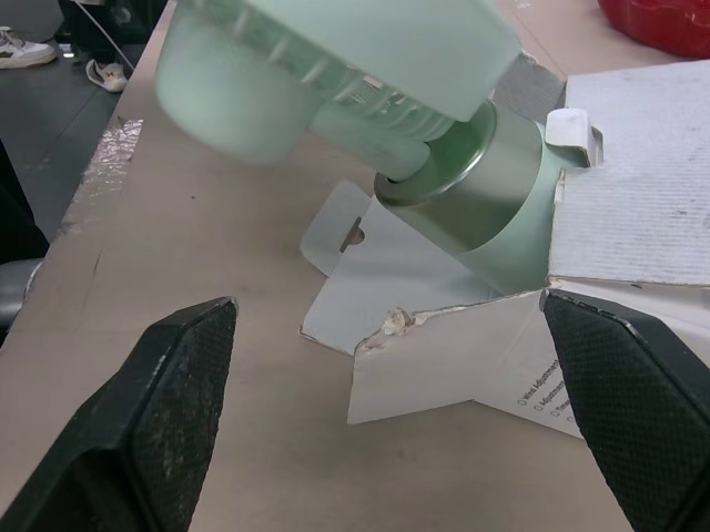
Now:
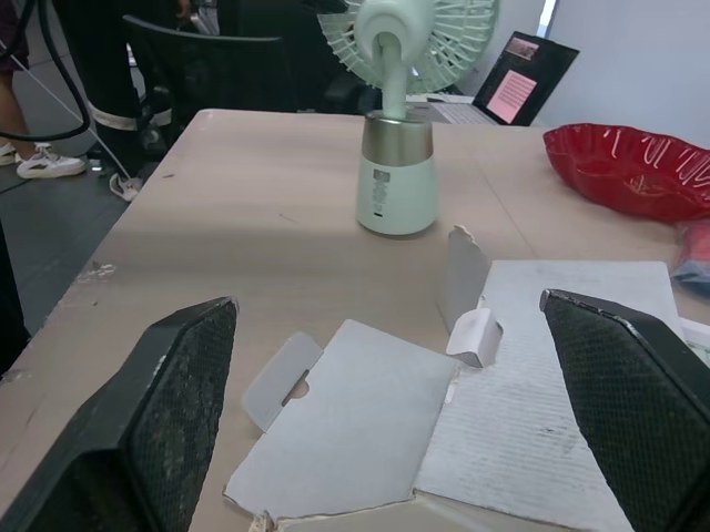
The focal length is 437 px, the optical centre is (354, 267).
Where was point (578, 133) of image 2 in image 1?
out of view
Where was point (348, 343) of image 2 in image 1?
hidden
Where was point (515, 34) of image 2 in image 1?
out of view
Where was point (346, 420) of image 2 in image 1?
[412, 257]
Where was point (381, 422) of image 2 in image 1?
[447, 258]
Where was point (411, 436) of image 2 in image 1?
hidden
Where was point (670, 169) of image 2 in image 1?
out of view
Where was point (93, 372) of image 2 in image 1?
[143, 224]
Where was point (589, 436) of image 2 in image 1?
on the gripper
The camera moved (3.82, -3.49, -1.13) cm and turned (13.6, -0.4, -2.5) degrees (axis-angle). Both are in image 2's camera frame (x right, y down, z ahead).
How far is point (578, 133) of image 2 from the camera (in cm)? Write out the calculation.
In image 1: out of view, so can't triangulate
Depth by eye ≈ 60.6 cm
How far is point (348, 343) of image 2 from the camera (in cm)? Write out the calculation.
In image 1: hidden, so can't triangulate
Depth by eye ≈ 30.3 cm
